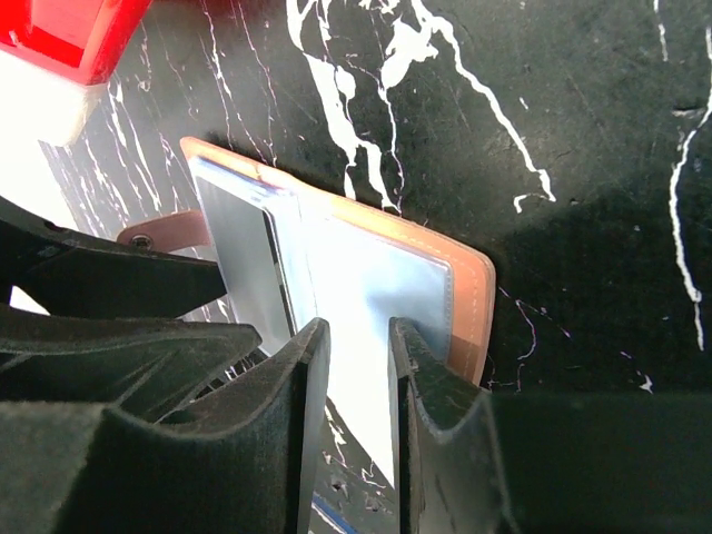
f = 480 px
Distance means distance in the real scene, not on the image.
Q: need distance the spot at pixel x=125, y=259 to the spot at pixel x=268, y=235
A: 76 mm
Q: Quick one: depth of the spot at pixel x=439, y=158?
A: 114 mm
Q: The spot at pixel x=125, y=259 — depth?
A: 217 mm
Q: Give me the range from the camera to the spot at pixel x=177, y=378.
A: 197 mm
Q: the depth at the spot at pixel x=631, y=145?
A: 80 mm
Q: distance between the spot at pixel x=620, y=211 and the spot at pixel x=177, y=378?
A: 173 mm
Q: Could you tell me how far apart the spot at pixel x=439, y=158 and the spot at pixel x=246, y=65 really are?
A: 84 mm
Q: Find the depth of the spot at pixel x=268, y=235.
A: 186 mm
